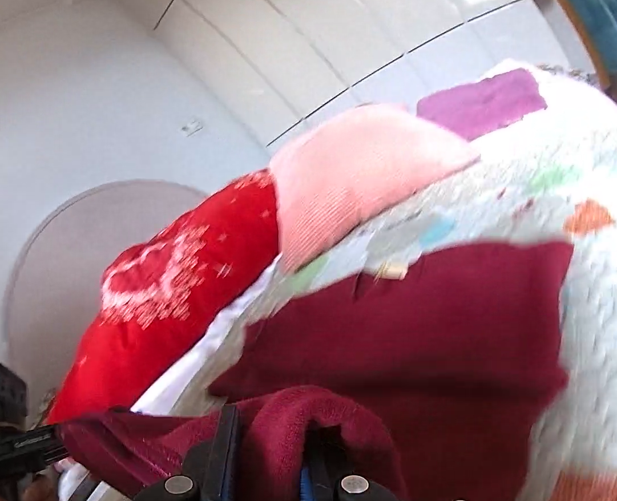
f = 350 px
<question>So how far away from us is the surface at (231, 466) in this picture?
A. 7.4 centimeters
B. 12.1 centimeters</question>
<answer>A</answer>
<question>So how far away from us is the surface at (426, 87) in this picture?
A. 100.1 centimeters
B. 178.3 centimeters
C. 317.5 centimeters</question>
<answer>B</answer>
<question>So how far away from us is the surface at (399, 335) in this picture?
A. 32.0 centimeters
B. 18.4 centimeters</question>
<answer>A</answer>
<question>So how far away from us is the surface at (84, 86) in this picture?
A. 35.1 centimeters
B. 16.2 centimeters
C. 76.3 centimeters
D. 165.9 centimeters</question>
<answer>D</answer>
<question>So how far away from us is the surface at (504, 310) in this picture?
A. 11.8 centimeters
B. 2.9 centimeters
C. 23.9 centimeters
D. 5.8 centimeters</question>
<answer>C</answer>
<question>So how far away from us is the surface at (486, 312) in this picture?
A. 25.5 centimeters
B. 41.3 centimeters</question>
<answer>A</answer>
